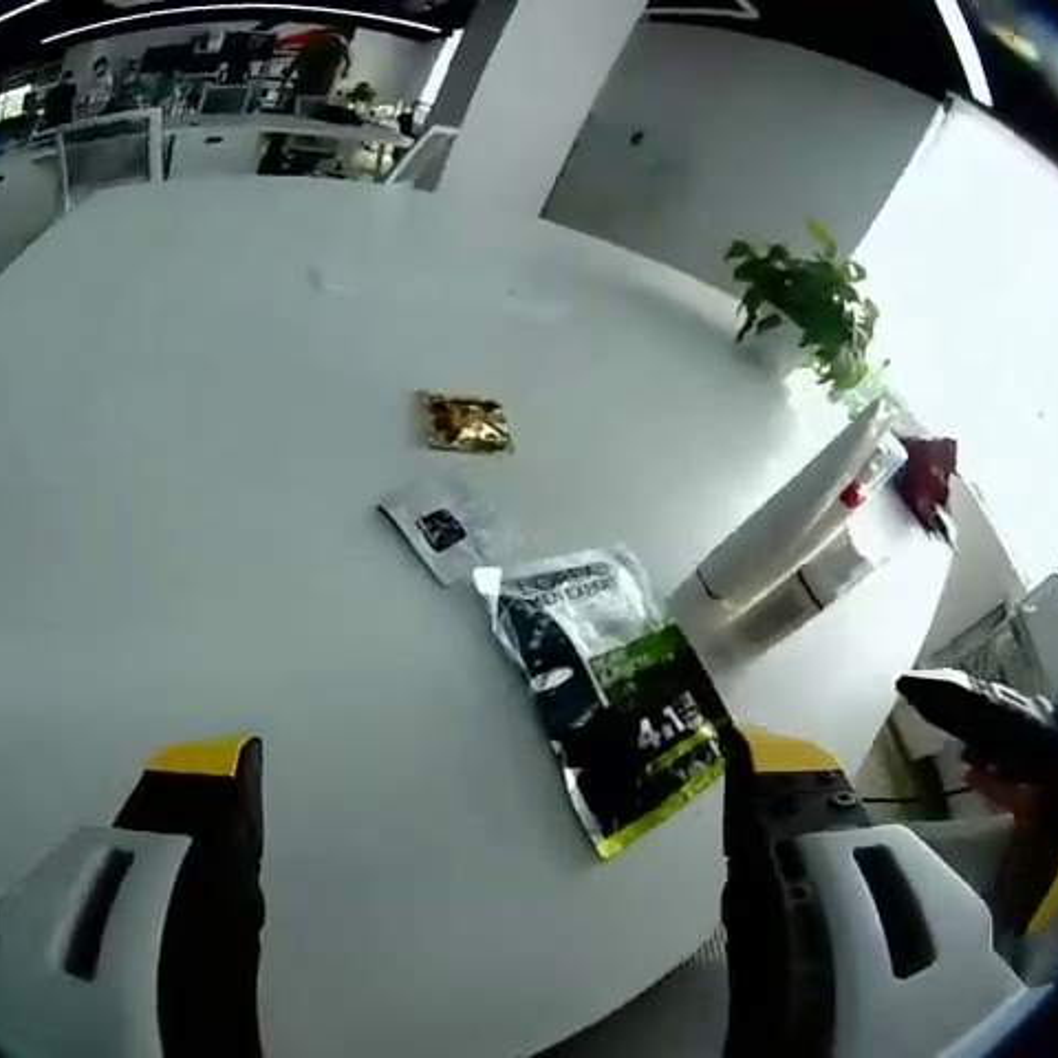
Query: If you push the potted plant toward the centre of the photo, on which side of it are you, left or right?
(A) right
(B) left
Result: A
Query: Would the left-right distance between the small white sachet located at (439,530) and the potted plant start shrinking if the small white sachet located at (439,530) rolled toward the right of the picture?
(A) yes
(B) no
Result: A
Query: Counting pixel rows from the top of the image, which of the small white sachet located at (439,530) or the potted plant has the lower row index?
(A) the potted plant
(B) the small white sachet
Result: A
